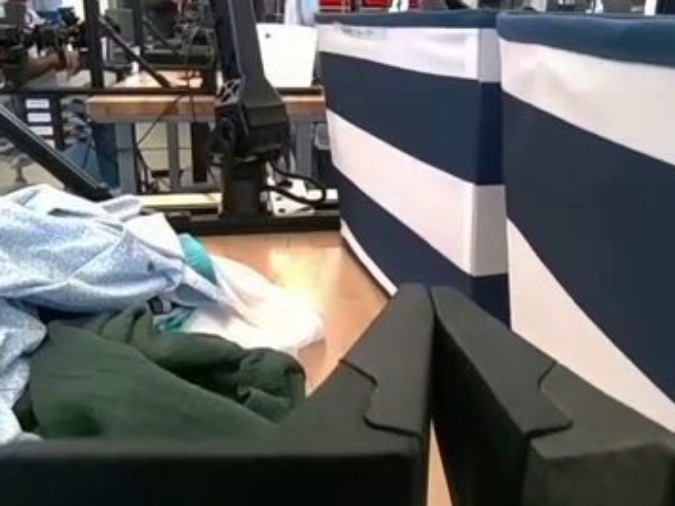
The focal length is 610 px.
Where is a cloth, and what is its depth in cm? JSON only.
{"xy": [127, 381], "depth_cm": 32.9}
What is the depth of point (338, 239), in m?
0.739
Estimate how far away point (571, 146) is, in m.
0.221
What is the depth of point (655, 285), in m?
0.178
